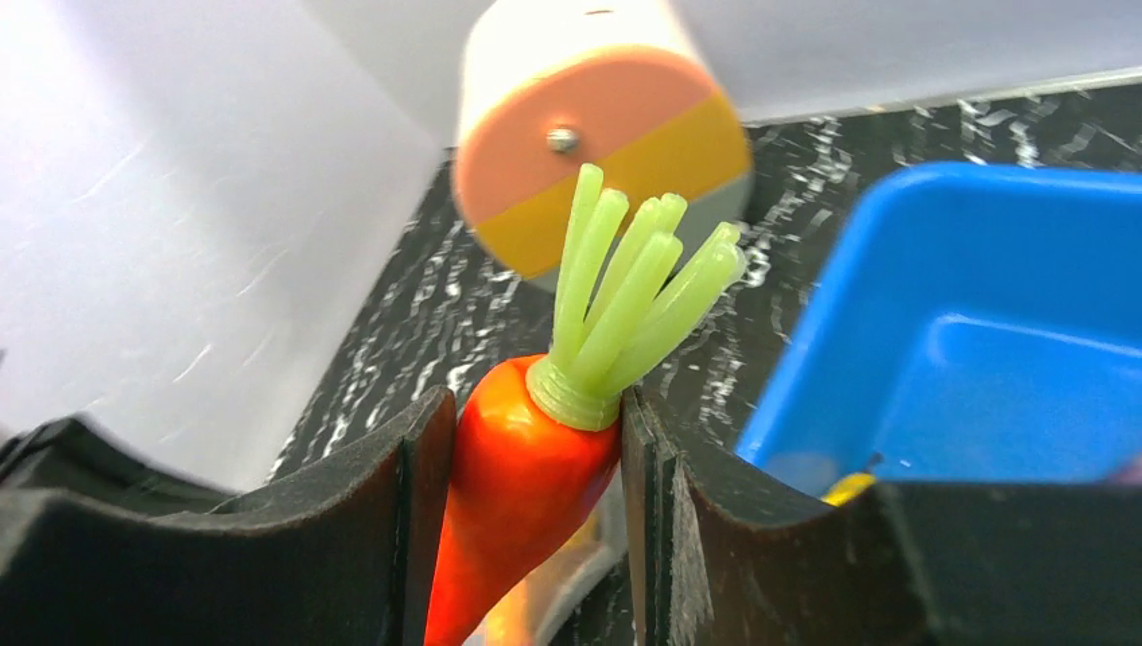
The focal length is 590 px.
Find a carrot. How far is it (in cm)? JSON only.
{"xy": [536, 431], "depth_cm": 12.9}
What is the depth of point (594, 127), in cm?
41.7
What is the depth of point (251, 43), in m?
0.725
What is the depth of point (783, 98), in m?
0.598
